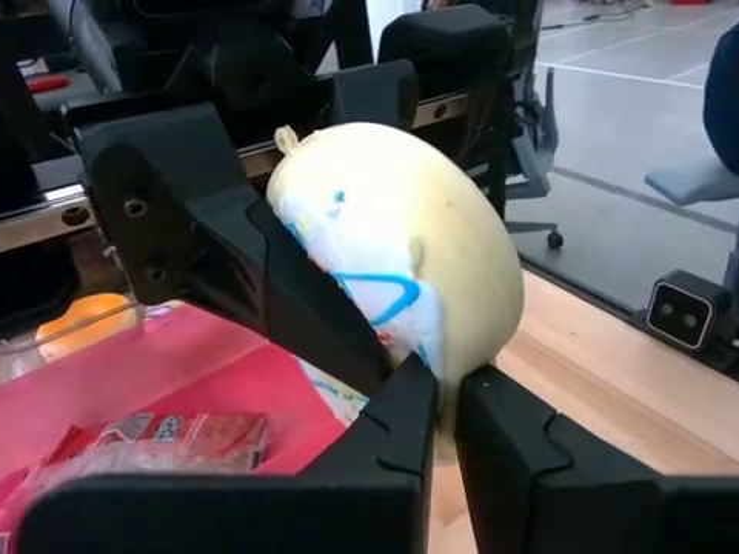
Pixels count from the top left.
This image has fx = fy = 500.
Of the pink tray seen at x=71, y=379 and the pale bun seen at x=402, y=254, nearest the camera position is the pale bun.
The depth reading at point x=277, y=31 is 14 centimeters.
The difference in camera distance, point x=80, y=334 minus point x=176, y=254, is 26 centimeters.
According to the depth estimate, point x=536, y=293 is 45 centimeters from the camera.
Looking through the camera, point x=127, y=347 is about 39 centimeters away.
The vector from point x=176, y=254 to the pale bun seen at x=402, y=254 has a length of 7 centimeters.
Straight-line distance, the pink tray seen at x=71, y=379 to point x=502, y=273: 38 centimeters.
